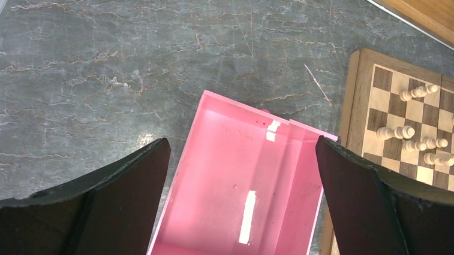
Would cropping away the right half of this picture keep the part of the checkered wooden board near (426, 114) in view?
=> no
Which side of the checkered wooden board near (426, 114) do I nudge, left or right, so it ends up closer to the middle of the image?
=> right
